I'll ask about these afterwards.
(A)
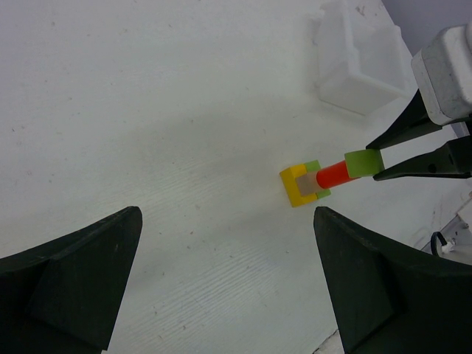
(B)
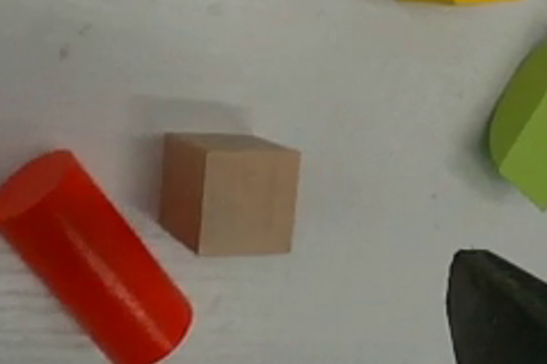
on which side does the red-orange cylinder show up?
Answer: Left
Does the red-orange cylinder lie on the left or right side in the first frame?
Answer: Right
